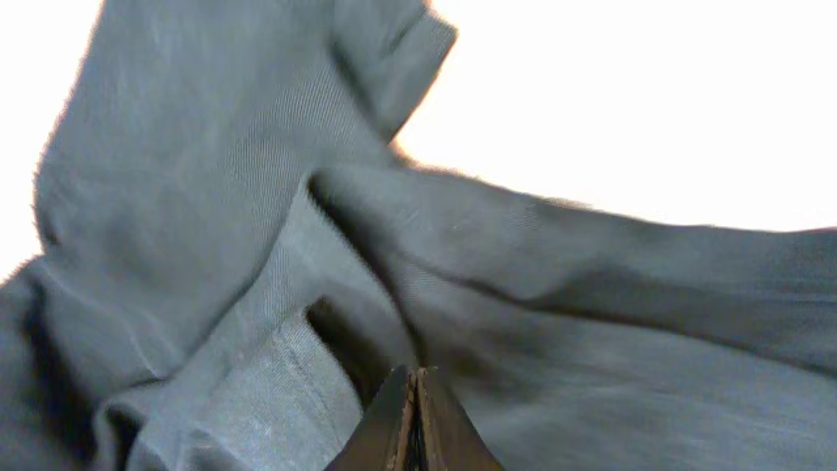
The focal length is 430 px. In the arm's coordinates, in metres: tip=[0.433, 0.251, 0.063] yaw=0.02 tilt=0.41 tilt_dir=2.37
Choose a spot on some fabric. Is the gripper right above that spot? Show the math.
Fabric: at (266, 266)
Where the gripper would land: (464, 310)
Offset right in the image ≈ -0.078 m
Offset up in the image ≈ 0.012 m
Image right, in the arm's axes = (cos(yaw), sin(yaw)) = (cos(0.02), sin(0.02)) = (1.000, 0.020)
Image up, in the arm's axes = (-sin(yaw), cos(yaw)) = (-0.020, 1.000)
Move = offset right * image right + offset up * image up = -0.078 * (1.000, 0.020) + 0.012 * (-0.020, 1.000) = (-0.078, 0.010) m
New position = tip + move = (0.433, 0.251) + (-0.078, 0.010) = (0.355, 0.261) m
Length of the move = sqrt((-0.078)^2 + 0.010^2) = 0.079 m
Lined up (within 0.02 m)? 0.079 >= 0.02, so no
